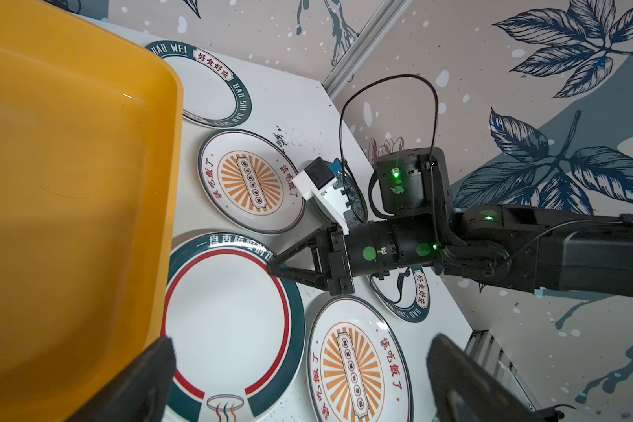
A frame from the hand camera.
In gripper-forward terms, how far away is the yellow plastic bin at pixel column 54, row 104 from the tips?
24.2 centimetres
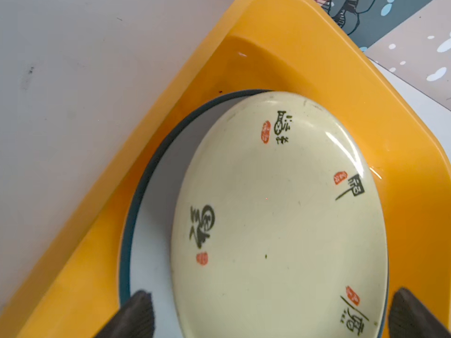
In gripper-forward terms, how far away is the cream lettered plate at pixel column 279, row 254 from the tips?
6.5 centimetres
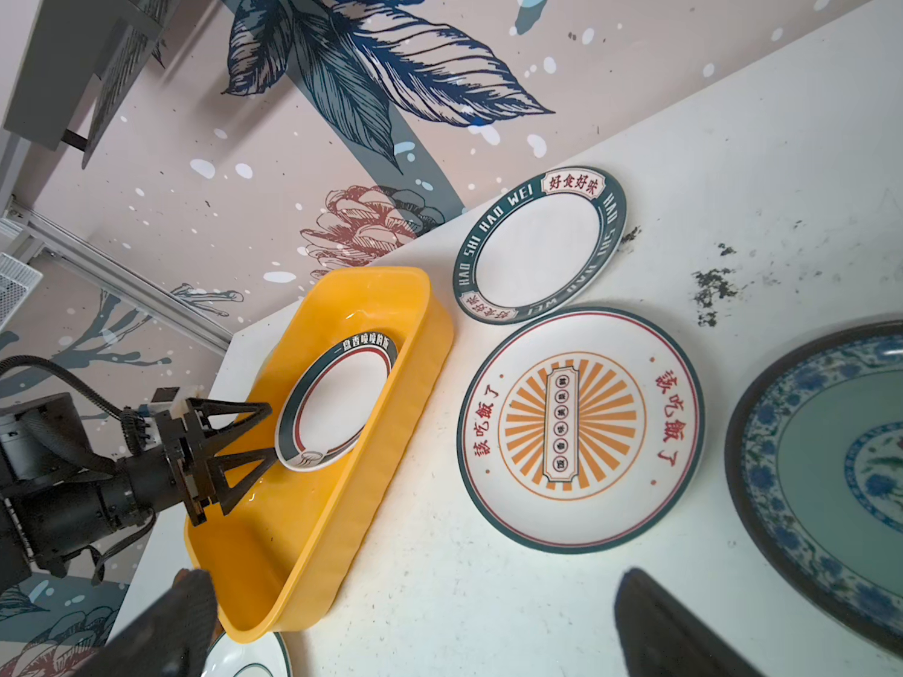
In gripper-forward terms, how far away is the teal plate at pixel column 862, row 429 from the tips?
10.9 centimetres
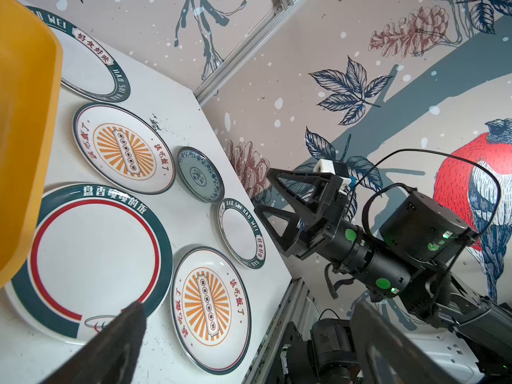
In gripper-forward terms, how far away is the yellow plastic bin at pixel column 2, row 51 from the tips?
27.2 centimetres
